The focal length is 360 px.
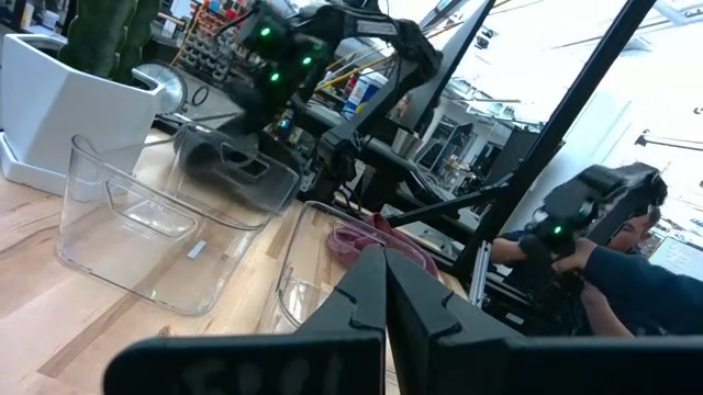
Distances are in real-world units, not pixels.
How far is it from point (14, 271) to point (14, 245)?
0.088 feet

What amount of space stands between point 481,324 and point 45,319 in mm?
266

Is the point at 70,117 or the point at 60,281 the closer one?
the point at 60,281

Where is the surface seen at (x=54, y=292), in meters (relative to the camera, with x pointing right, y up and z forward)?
(-0.198, -0.061, 0.232)

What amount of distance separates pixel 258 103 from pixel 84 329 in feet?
1.352

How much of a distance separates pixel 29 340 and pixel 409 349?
23.9cm

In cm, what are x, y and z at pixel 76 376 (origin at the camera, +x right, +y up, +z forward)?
(-15.6, -9.9, 19.7)

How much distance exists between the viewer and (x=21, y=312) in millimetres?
212

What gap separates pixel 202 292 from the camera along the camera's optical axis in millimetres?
293

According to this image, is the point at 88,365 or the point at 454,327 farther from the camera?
the point at 88,365

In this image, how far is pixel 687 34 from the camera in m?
3.307

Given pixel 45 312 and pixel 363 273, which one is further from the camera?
pixel 45 312

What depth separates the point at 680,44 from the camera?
3.345 meters

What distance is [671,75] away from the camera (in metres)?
3.391

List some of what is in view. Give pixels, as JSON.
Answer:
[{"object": "person", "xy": [615, 273]}]

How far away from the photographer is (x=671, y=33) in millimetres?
3393

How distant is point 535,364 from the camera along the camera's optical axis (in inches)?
1.41

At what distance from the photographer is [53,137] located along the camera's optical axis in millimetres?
366
